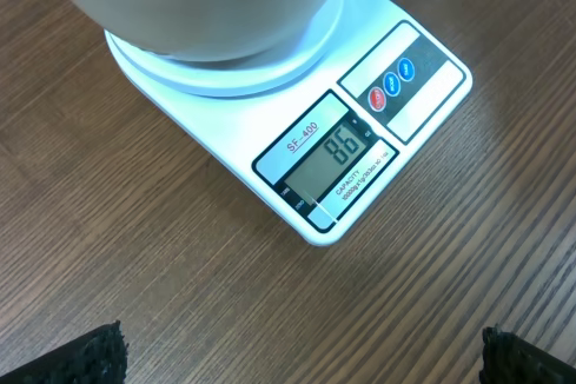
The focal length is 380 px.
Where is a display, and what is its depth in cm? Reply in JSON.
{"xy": [338, 151], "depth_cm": 21.5}
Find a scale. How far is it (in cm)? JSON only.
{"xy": [315, 113], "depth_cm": 21.8}
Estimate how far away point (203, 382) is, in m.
0.195
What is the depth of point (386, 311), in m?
0.211
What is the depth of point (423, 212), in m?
0.229
